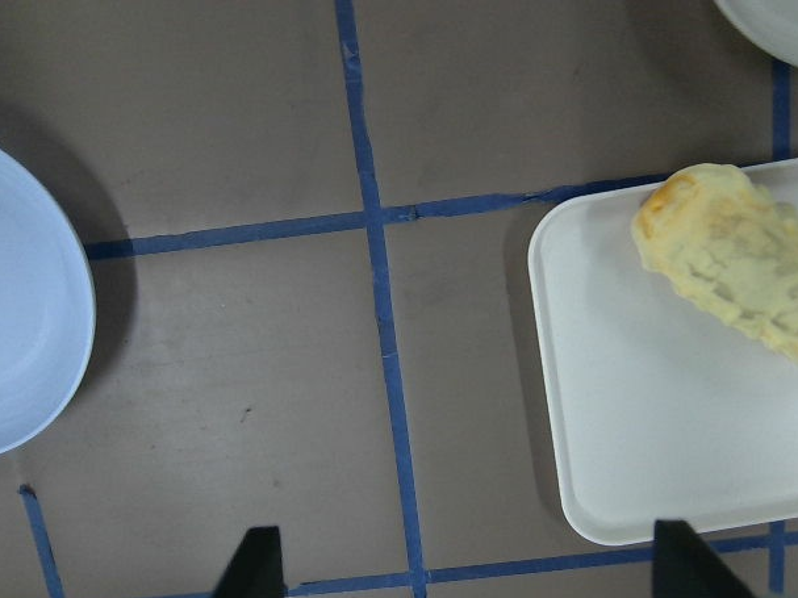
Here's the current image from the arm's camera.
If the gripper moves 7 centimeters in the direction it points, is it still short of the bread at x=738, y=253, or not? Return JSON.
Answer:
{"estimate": true}
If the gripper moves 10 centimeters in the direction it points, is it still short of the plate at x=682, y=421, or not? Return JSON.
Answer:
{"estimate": true}
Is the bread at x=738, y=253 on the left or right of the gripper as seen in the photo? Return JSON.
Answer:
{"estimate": "right"}
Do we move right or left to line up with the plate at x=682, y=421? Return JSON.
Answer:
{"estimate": "right"}
